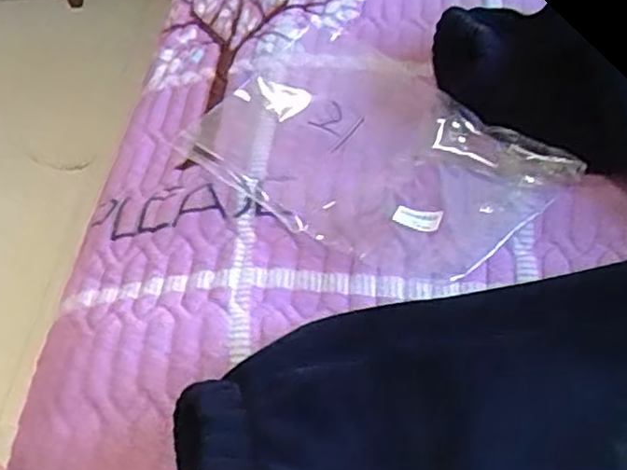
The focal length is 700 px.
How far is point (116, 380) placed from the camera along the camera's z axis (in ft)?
1.386

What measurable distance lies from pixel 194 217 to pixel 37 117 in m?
1.470

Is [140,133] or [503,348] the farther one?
[140,133]

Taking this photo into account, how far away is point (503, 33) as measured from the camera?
52.9 centimetres

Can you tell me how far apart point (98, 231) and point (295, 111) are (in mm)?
183

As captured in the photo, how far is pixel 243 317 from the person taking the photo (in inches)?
17.48

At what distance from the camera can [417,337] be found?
1.389ft

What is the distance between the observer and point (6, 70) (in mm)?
1762

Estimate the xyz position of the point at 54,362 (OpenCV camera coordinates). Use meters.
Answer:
(-0.170, 0.084, 0.458)

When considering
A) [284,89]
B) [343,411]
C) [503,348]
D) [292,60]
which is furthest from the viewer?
[292,60]

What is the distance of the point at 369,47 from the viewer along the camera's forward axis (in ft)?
1.890

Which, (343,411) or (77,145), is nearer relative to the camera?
(343,411)

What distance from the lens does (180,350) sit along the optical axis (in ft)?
1.403

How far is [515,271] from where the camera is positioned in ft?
1.537

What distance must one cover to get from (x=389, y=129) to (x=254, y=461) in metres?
0.277

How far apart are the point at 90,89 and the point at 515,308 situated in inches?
59.28

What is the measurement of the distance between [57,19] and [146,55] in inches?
9.27

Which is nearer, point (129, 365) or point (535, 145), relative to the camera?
point (129, 365)

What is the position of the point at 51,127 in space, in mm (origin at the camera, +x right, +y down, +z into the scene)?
(-679, -280, 1813)

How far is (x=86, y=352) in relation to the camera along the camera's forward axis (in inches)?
17.64

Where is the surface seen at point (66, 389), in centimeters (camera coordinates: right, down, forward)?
(-15.3, 9.6, 43.3)

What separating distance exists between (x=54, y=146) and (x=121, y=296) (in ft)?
4.850

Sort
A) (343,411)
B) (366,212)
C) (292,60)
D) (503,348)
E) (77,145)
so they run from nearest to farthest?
(343,411), (503,348), (366,212), (292,60), (77,145)
